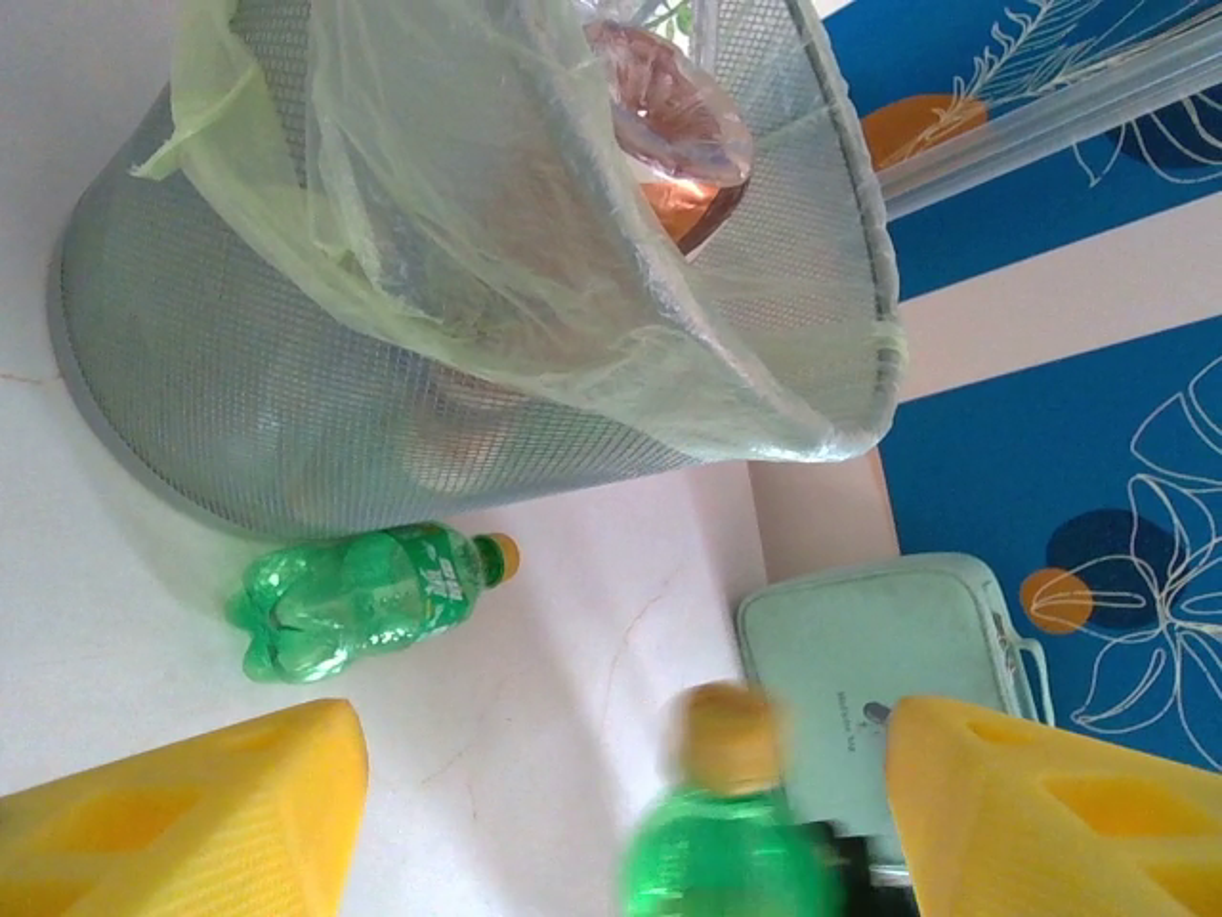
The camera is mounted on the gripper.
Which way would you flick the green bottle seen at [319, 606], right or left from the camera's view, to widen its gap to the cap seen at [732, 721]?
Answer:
left
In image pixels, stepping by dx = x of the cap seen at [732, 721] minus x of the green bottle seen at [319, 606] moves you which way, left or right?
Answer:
right
